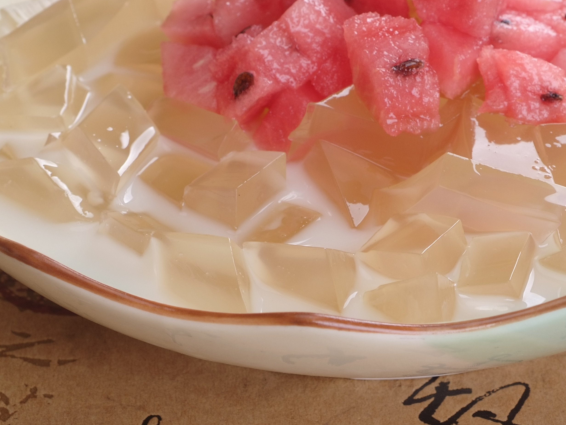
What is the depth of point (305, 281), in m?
0.58
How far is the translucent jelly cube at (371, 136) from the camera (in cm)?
60.8
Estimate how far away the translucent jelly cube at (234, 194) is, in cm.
56.8
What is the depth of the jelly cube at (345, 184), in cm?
61.5
